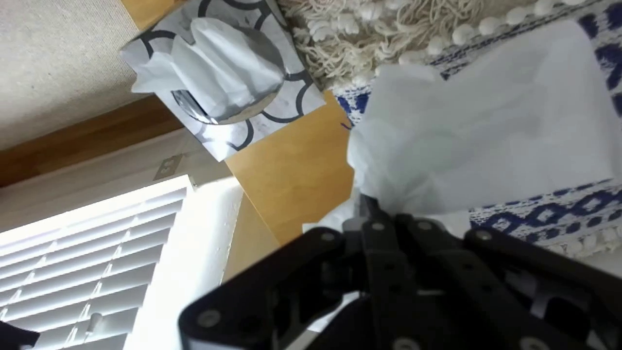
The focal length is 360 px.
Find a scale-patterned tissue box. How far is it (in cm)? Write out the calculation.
Position in the image: (286, 99)
Edges: (164, 103), (289, 34)
Span in pixels = √((289 − 164)² + (103 − 34)²) = 143 px
True span ≈ 11.1 cm
Depth = focal length × true span / span in pixels = 360 × 11.1 / 143 = 27.9 cm
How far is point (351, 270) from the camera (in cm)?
12.3
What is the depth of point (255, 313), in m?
0.087
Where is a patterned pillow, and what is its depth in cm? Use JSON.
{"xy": [384, 29], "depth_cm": 25.8}
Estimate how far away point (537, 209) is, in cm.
36.4
